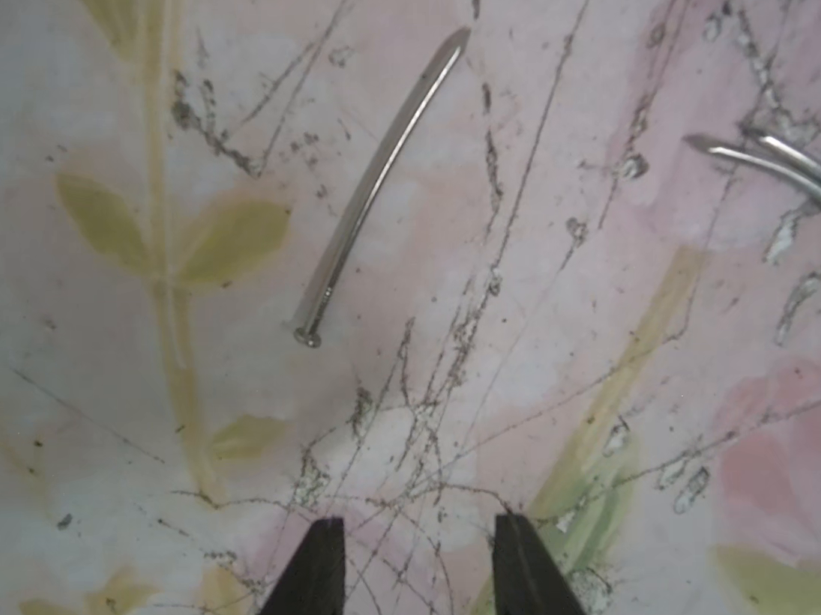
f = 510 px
Q1. how far in front of the tool tip is the nail at pixel (336, 255), along the approach
In mm, please.
A1. Roughly 44 mm ahead of the tips.

Q2. Need to align with the nail at pixel (336, 255): what's my horizontal and vertical correction, in mm?
A2. 20 mm to the left and 36 mm up, roughly.

